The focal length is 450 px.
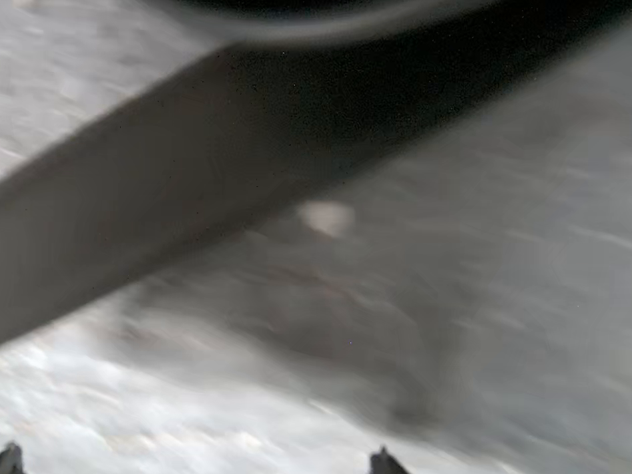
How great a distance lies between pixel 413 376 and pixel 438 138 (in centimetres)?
4.9

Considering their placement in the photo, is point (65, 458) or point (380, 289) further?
point (65, 458)

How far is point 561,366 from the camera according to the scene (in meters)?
0.107

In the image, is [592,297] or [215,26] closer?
[215,26]

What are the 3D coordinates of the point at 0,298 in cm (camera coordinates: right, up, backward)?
(-8.1, -1.5, -10.1)

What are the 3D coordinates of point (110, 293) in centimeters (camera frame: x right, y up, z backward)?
(-5.0, -1.3, -10.1)

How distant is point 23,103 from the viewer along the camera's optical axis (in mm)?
85

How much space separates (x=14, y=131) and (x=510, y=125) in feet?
0.327

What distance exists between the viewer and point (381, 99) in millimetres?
86

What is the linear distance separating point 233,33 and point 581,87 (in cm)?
6.0

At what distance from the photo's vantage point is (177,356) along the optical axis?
108 mm

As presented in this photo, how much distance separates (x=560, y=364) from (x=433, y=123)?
54mm

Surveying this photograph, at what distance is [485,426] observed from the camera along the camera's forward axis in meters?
0.113

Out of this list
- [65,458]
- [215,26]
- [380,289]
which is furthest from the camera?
[65,458]

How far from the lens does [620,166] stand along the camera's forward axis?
0.303ft

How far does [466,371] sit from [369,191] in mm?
43

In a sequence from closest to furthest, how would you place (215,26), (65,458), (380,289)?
1. (215,26)
2. (380,289)
3. (65,458)

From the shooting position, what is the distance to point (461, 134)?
90 millimetres

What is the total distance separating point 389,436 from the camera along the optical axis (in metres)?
0.115

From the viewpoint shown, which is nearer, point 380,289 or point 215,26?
point 215,26

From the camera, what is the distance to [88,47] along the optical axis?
82 millimetres

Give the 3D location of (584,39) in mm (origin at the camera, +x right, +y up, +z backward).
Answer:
(42, 30, -84)

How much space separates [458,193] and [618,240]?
28 mm
